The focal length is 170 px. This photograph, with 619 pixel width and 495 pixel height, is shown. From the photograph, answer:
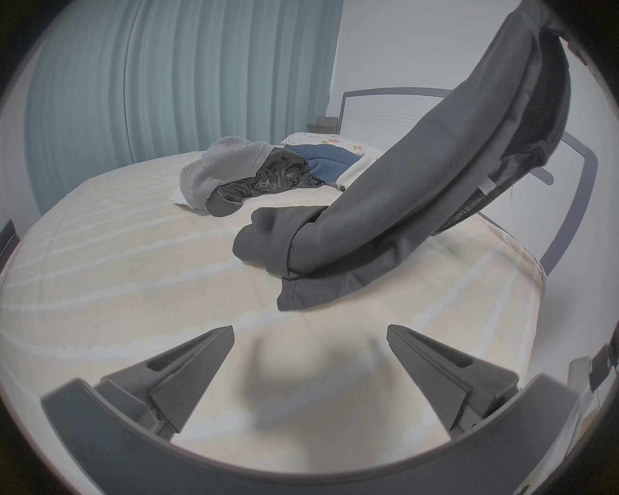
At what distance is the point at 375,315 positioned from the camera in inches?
6.15

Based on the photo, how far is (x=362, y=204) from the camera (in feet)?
0.391

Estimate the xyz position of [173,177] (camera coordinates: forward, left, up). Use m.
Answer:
(0.429, 0.441, 0.227)

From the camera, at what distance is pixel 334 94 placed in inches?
43.28

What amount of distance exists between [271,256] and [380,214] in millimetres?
108

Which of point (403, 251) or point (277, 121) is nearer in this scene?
point (403, 251)

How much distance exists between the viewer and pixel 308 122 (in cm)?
135.0

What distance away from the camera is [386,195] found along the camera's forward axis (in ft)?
0.339

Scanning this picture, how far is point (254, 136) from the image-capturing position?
3.967 ft

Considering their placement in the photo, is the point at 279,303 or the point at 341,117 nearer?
the point at 279,303

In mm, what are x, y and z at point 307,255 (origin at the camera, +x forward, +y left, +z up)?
(147, 1, -7)

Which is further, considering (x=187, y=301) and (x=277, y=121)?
(x=277, y=121)

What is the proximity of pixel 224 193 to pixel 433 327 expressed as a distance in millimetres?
357

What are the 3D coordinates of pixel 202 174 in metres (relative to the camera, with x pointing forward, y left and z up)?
(0.236, 0.174, 0.120)

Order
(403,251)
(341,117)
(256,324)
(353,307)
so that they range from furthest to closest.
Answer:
(341,117) → (353,307) → (256,324) → (403,251)

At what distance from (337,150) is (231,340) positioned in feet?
1.451

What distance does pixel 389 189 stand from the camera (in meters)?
0.102

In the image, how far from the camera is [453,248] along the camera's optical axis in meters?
0.272

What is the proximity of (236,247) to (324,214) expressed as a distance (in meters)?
0.106

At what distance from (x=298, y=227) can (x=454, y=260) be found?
0.290m

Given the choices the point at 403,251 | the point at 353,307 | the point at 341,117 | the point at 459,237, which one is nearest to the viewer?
the point at 403,251

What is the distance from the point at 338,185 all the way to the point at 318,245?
333 mm

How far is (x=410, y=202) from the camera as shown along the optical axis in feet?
0.314
